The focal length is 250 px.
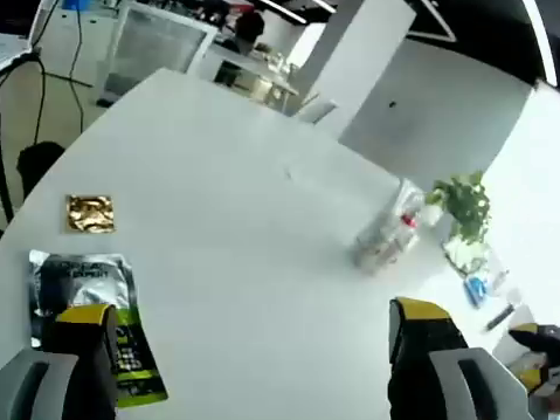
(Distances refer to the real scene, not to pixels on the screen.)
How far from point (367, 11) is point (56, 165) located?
312.1 cm

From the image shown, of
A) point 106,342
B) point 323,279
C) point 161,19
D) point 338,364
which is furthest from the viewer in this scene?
point 161,19

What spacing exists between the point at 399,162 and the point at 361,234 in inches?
111.59

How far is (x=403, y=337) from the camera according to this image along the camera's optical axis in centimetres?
7.3

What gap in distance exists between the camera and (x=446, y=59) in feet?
7.513

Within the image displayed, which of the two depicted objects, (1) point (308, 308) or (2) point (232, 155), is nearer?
(1) point (308, 308)

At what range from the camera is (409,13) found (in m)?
2.040

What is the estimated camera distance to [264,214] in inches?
16.78

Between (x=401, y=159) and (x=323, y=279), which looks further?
(x=401, y=159)

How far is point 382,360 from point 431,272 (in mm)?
472

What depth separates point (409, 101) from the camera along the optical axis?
2793mm

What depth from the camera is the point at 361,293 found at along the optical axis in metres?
0.402

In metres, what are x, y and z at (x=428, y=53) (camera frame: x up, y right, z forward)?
(2.126, 2.193, 2.527)

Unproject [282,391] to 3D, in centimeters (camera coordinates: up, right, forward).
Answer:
(-19.0, 0.8, 20.9)

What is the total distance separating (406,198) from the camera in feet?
1.336

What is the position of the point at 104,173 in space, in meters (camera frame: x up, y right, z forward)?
(0.048, -0.249, 0.287)

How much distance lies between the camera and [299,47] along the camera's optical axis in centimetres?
505.8

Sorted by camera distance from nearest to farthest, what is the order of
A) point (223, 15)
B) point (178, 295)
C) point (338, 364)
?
point (178, 295)
point (338, 364)
point (223, 15)

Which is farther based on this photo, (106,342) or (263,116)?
(263,116)

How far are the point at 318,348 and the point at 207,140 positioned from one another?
45.8 cm

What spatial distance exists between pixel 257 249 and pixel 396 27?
3.256 meters

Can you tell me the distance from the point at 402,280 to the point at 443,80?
3142 millimetres

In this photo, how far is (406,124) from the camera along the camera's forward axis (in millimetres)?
2813
